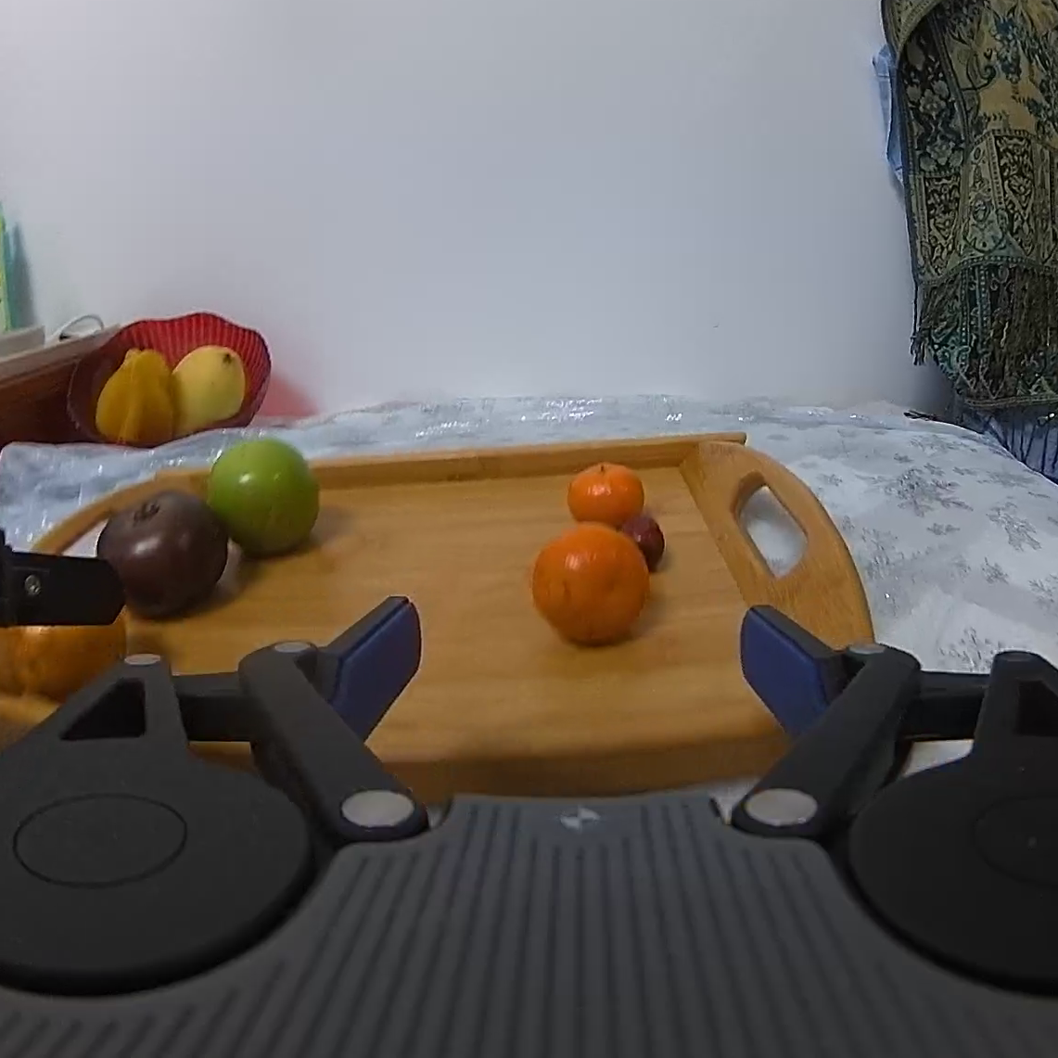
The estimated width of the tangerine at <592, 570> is 1.6 inches.
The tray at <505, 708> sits 8.5 inches from the camera.
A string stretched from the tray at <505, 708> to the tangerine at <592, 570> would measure 2.2 inches.
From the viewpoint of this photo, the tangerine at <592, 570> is 9.3 inches away.
